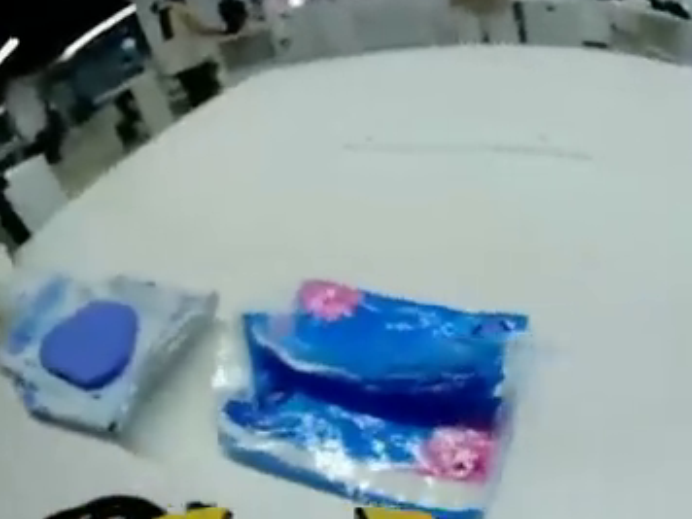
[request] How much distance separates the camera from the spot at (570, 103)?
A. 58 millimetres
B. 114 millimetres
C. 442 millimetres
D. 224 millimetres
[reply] C.
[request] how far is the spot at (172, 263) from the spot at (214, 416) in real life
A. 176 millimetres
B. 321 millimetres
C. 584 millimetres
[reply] A.
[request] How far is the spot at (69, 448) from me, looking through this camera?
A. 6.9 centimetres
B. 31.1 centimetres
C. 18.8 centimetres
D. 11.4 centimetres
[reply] C.
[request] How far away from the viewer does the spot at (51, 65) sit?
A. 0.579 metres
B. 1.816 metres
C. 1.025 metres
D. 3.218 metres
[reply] D.
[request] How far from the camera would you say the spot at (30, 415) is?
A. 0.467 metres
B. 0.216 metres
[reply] B.
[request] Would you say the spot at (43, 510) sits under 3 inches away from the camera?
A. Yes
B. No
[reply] B.
